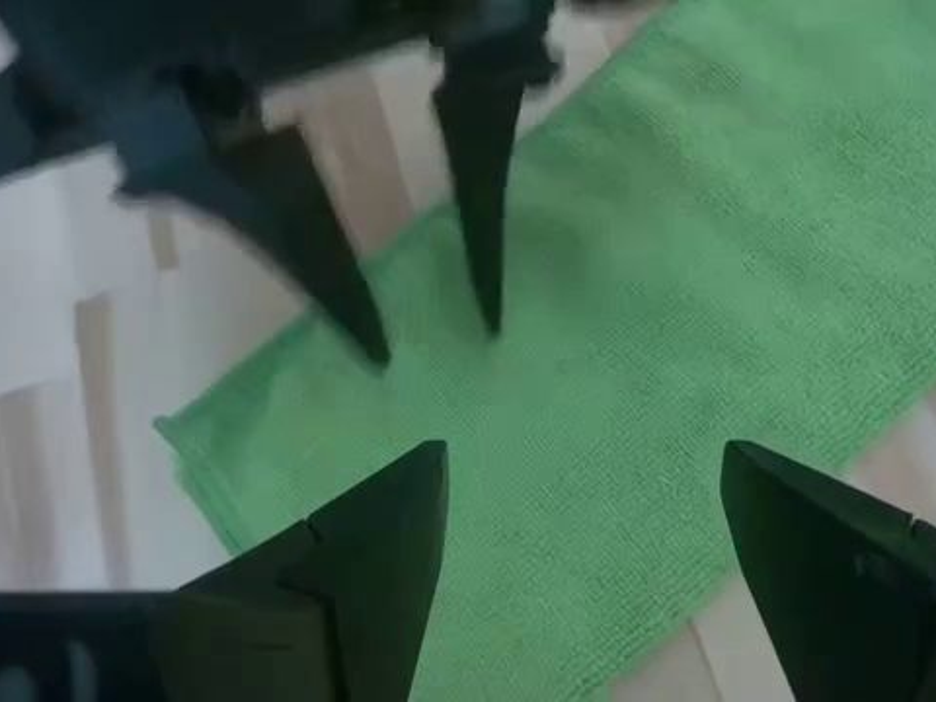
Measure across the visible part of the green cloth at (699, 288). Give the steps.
Real size ≈ 15.1 cm
Endpoints: (558, 114), (840, 462)
Size in the image = √((840 − 558)² + (462 − 114)²) = 448 px
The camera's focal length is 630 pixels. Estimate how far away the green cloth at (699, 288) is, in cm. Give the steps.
Depth = focal length × real size ÷ size in the image = 630 × 15.1 ÷ 448 = 21.2 cm
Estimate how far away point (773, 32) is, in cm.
22.9
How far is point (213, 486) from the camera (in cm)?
20.9
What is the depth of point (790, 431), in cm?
18.7
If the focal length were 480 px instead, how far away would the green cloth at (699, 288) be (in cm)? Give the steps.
Depth = focal length × real size ÷ size in the image = 480 × 15.1 ÷ 448 = 16.2 cm
